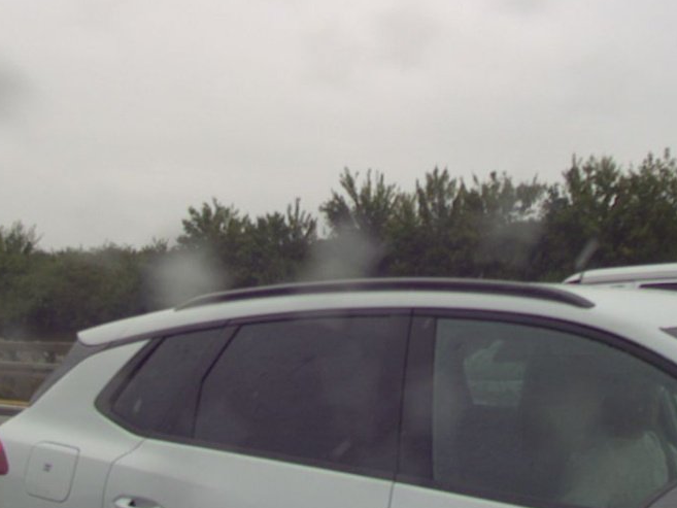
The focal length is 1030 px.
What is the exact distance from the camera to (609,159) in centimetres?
4216

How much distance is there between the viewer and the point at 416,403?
12.0 feet

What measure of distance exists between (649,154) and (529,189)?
16.5ft

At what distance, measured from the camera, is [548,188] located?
141 ft

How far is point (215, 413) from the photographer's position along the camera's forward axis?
402 cm

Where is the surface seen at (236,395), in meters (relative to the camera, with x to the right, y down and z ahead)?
(-0.42, 0.56, 4.14)

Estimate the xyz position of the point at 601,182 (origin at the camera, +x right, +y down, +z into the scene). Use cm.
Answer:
(1023, -266, 4113)

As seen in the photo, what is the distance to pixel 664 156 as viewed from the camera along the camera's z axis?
133 ft

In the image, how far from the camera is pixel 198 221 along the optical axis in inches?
2163

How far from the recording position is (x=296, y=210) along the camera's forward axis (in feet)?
174

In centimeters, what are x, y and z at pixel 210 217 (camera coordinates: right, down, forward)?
(-700, -191, 5600)

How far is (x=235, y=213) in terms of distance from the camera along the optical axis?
5475 cm

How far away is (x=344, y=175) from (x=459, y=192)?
579 centimetres

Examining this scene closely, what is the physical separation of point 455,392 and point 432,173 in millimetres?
44252

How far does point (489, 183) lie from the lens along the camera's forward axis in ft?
151

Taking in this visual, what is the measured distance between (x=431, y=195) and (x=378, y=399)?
1711 inches
